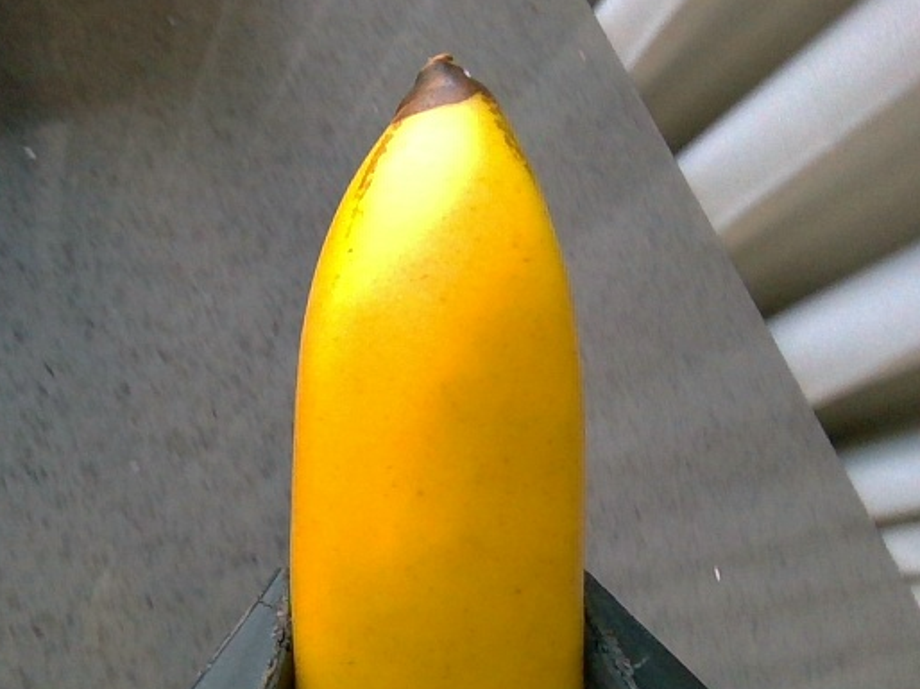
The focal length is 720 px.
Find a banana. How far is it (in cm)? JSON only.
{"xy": [441, 532], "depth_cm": 7.3}
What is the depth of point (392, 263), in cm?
7.5
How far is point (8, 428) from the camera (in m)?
0.252
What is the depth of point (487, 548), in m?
0.074
